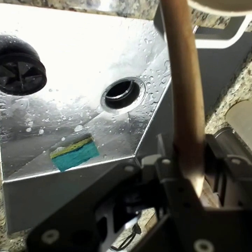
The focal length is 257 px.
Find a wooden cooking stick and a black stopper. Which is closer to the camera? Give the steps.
Wooden cooking stick: at (185, 77), depth ≈ 15.0 cm
Black stopper: at (19, 71), depth ≈ 41.4 cm
Comparison: 15.0 < 41.4
Answer: wooden cooking stick
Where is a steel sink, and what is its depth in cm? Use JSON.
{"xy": [73, 52], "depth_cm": 46.4}
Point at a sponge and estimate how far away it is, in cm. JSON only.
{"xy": [75, 154], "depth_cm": 66.2}
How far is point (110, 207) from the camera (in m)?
0.100
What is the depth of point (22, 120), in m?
0.527
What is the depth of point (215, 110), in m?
0.522
